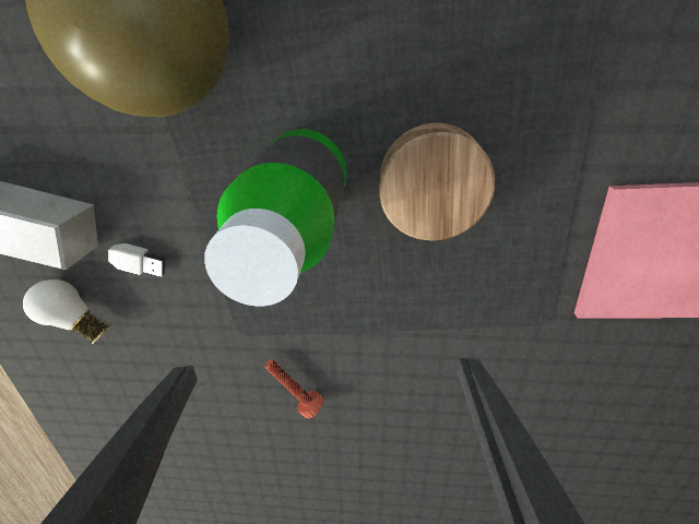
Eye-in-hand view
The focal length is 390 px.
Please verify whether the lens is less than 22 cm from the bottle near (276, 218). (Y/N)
Y

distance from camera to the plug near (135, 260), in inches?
9.2 in

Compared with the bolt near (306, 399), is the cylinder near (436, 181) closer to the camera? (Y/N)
Y

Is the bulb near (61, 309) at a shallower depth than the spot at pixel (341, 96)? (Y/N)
N

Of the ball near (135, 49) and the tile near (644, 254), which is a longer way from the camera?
The tile

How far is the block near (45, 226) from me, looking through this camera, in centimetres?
20.3 cm

